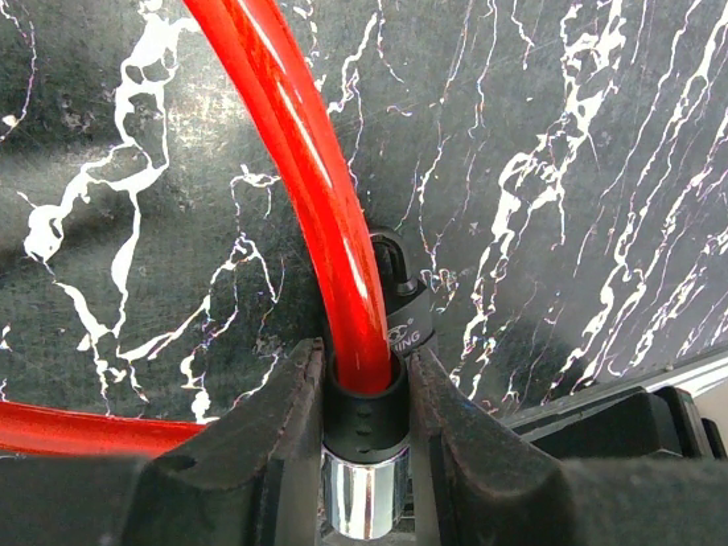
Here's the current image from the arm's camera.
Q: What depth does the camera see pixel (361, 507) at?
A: 138 mm
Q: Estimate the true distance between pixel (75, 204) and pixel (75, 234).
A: 11 mm
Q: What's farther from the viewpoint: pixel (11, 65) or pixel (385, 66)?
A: pixel (385, 66)
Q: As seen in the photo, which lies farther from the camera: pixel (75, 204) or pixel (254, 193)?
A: pixel (254, 193)
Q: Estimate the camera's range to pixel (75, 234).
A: 196 mm
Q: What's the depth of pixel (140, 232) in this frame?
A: 208 mm
